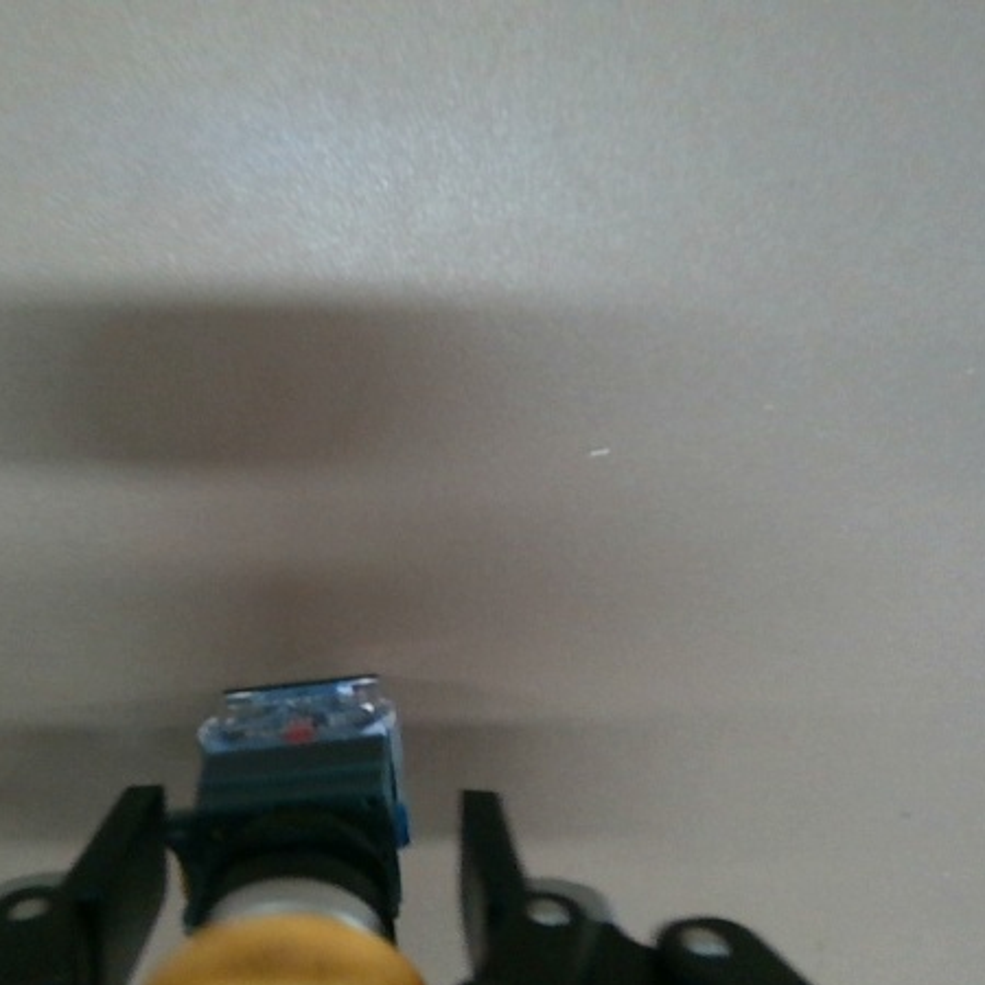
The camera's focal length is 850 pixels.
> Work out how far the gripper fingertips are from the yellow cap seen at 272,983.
66 mm
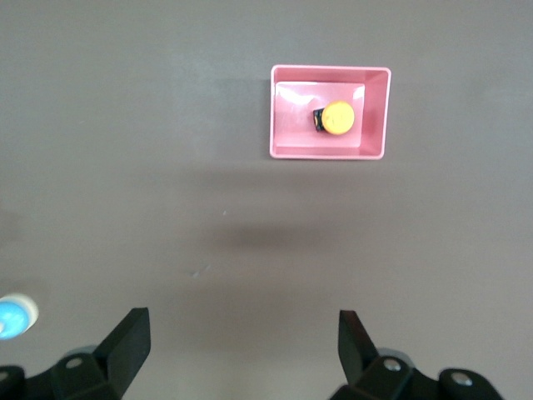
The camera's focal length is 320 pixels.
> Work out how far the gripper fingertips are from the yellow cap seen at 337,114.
286 mm
